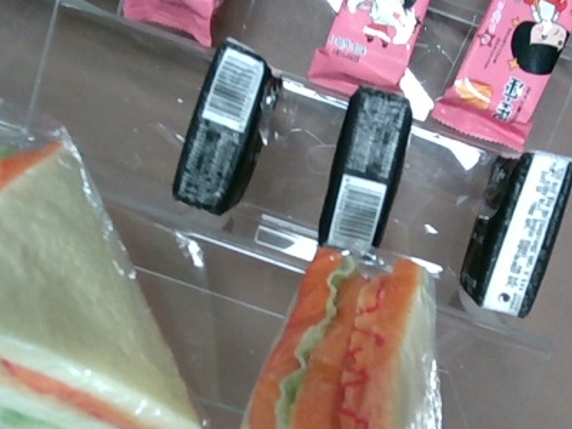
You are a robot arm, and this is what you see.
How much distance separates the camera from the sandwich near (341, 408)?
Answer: 0.156 metres
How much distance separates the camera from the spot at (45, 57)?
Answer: 0.405 metres
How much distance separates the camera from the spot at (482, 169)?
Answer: 0.356 metres
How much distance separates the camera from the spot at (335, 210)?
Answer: 0.245 metres
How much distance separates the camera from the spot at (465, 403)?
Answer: 0.382 metres
